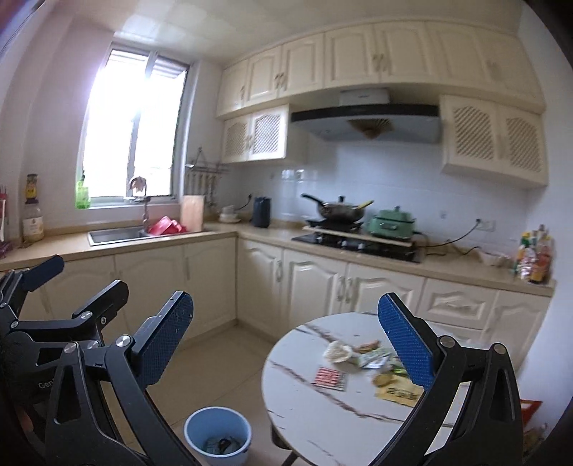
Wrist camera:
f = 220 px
measured depth of pixel 232,170 (cm) ... 203
measured depth of pixel 335,274 (cm) ... 110
measured depth of pixel 237,231 (cm) ... 147
measured depth of pixel 442,324 (cm) ... 78
measured depth of pixel 249,186 (cm) ... 212
measured depth of pixel 281,105 (cm) ... 151
